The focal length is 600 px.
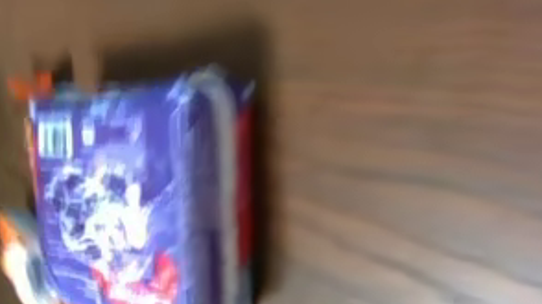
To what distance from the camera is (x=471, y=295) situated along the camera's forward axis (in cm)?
24.3

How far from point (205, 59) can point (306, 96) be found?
64mm

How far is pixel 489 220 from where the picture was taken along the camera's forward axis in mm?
237

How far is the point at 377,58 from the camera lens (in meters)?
0.258

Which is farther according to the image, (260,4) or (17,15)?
(17,15)

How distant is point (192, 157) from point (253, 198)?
0.052 meters

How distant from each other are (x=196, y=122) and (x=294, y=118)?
0.047 meters

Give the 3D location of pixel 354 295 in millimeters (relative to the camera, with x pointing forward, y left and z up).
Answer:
(274, -36, -65)

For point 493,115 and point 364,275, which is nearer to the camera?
point 493,115

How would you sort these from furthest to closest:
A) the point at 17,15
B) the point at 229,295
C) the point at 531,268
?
the point at 17,15 > the point at 229,295 > the point at 531,268

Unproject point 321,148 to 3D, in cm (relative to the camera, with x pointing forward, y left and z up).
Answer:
(27.8, -2.1, 0.1)

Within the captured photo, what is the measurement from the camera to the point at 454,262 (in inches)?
9.70

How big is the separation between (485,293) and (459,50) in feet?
0.298

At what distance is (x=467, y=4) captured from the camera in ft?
0.772

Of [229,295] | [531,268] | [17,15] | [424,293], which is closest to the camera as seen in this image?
[531,268]

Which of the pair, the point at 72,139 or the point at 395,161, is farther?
the point at 72,139

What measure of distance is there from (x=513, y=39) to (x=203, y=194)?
0.131 metres

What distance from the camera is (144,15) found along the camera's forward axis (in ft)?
1.107

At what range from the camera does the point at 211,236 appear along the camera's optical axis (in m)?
0.272

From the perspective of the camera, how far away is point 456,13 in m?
0.238

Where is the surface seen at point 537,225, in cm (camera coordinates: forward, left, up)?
(22.8, -9.1, -2.7)

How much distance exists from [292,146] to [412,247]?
0.231 feet

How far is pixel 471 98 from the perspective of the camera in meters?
0.237
